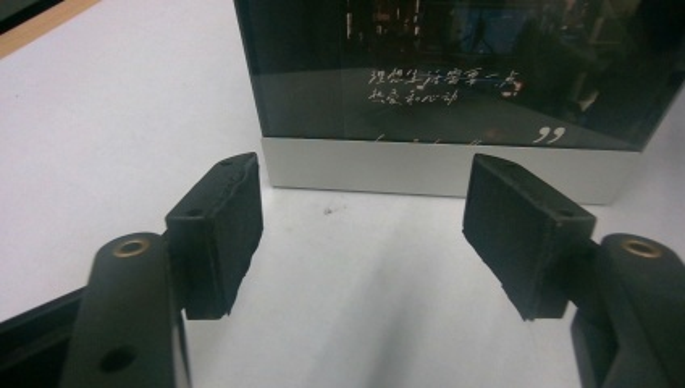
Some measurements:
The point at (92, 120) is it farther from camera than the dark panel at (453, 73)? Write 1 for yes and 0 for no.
1
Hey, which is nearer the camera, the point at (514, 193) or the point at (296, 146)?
The point at (514, 193) is nearer.
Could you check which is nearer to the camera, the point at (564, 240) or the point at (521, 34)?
It looks like the point at (564, 240) is nearer.
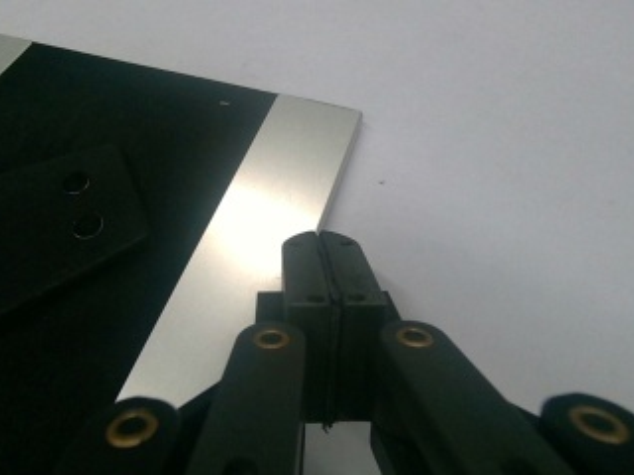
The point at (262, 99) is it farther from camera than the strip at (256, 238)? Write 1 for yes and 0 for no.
1
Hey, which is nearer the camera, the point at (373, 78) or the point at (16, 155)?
The point at (16, 155) is nearer.
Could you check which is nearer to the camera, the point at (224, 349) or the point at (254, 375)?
It looks like the point at (254, 375) is nearer.
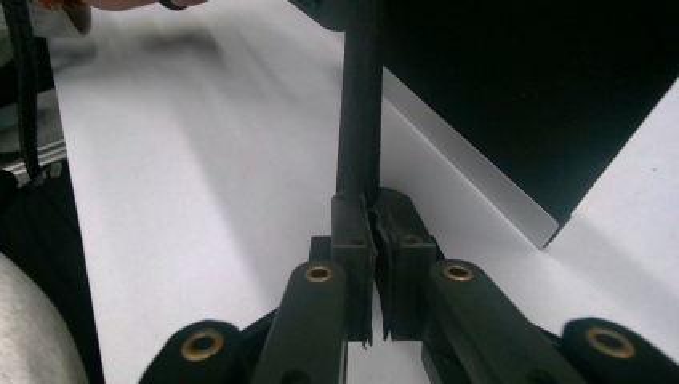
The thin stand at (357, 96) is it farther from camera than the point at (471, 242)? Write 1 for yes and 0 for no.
0
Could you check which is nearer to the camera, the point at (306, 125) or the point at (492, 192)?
It looks like the point at (492, 192) is nearer.
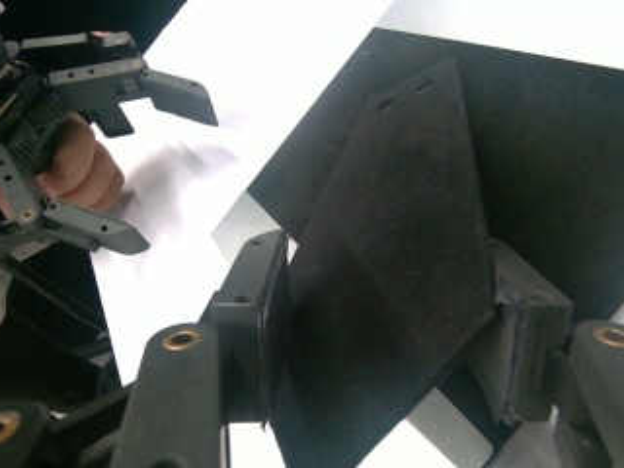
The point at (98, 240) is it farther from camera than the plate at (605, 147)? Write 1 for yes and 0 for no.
1
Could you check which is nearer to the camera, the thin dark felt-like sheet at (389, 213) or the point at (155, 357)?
It looks like the point at (155, 357) is nearer.
